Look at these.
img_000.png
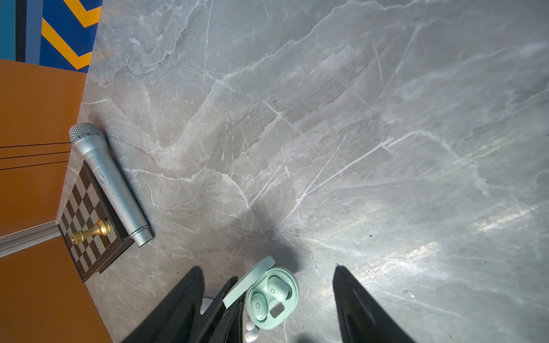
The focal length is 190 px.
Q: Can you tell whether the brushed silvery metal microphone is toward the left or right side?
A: Left.
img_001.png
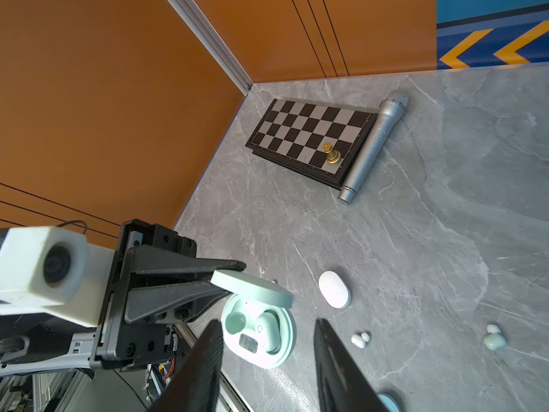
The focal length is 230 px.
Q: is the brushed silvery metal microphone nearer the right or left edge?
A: Right.
